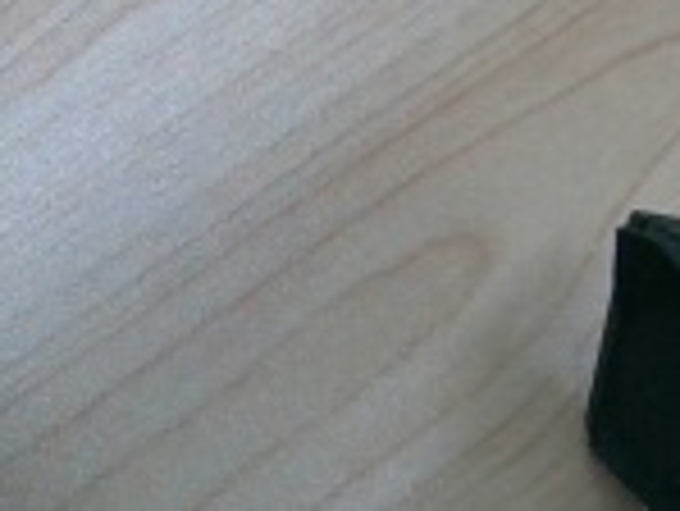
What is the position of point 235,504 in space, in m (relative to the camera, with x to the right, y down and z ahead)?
(-0.011, 0.025, 0.098)

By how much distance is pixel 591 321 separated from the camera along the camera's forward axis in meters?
0.12

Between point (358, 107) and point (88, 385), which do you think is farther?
point (358, 107)

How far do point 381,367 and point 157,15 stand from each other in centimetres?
5.1

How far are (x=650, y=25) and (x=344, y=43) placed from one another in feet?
0.13

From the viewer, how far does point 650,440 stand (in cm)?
9.1

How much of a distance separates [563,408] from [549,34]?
0.158ft

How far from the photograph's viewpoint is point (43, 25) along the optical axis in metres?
0.12

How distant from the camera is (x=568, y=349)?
0.11 meters

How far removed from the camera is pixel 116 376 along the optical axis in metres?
0.10

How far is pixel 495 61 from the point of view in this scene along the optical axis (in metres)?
0.13

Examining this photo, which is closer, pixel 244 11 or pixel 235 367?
pixel 235 367

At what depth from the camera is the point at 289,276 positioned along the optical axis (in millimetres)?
110

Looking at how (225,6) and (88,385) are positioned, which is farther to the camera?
(225,6)

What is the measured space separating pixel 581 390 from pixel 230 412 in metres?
0.04

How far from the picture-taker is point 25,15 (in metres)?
0.12

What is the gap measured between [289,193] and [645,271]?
4.0 cm

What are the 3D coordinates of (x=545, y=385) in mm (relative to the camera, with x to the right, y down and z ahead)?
(21, 14, 110)

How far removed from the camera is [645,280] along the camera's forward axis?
0.09 metres

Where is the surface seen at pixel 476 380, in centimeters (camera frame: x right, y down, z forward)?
(1.4, 1.3, 10.9)
